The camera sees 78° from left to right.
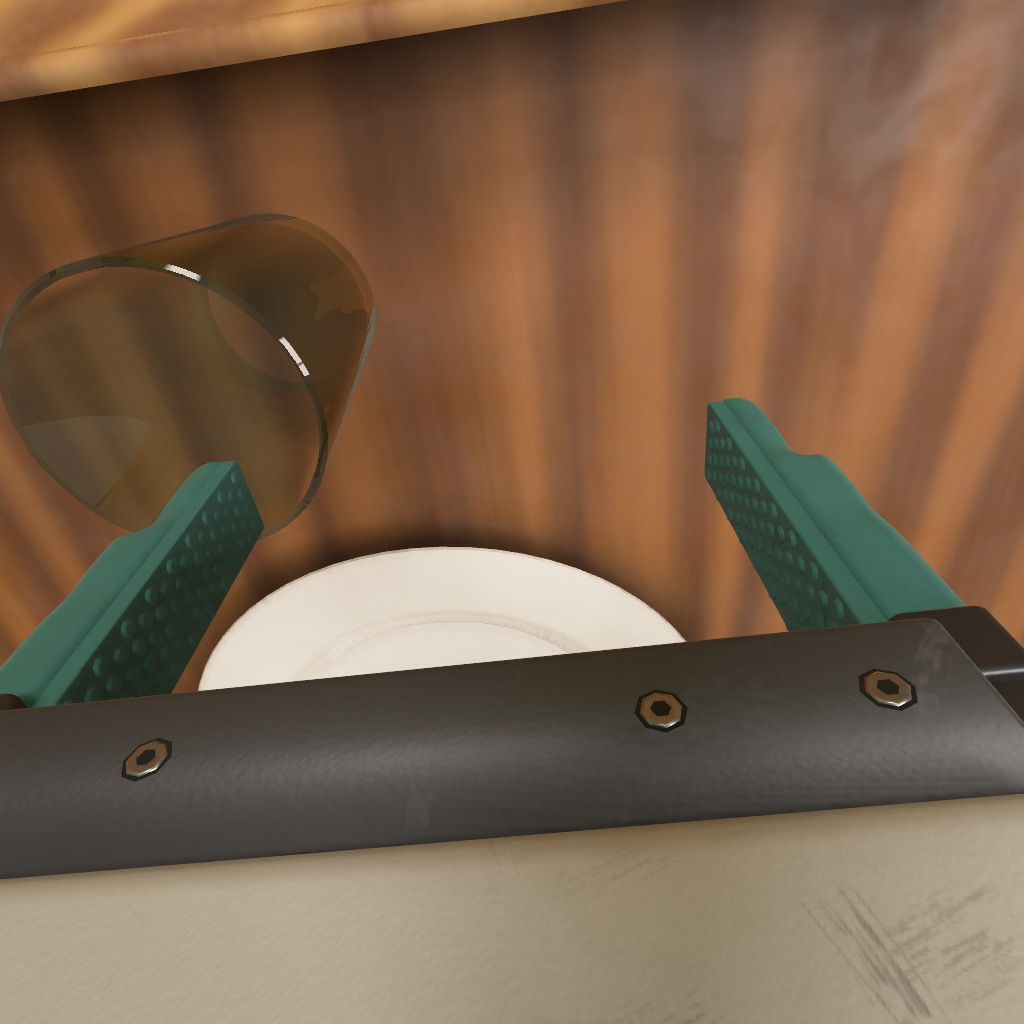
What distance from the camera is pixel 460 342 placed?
0.787ft

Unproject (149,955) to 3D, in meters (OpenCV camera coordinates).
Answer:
(-0.027, 0.032, 0.046)

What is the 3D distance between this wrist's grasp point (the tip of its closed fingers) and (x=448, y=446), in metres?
0.115

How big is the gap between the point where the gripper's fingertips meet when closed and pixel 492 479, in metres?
0.121

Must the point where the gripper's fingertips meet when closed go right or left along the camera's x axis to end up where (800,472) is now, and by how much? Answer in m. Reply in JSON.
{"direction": "right", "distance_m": 0.061}

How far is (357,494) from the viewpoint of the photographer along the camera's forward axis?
0.907 feet

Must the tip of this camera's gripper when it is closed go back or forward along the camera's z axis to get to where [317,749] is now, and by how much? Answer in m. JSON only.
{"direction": "back", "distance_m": 0.092}

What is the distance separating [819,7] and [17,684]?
0.258 m

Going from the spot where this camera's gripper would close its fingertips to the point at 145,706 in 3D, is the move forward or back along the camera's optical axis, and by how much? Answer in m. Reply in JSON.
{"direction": "back", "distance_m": 0.084}

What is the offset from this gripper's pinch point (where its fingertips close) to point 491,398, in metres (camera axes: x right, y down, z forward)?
(0.001, -0.035, 0.101)

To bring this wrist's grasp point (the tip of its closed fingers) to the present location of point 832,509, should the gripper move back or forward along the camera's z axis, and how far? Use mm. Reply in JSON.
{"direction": "back", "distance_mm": 50}

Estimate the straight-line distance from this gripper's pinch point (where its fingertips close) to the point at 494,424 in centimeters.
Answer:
11.0

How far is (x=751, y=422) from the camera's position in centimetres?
13.0

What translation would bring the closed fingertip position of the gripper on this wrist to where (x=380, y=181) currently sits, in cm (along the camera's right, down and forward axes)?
(-3.5, -10.0, 5.8)

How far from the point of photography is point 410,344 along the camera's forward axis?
240 mm

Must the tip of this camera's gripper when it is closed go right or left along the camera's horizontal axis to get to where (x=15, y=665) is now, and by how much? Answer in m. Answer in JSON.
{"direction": "left", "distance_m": 0.067}

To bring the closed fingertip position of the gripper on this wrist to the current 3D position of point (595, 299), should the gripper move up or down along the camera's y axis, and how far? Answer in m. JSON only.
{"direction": "up", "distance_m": 0.068}

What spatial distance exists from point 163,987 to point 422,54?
0.227 metres

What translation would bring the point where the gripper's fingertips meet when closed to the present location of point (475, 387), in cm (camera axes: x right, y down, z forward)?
(-0.5, -3.9, 9.8)

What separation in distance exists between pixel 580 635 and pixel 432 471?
0.108 metres
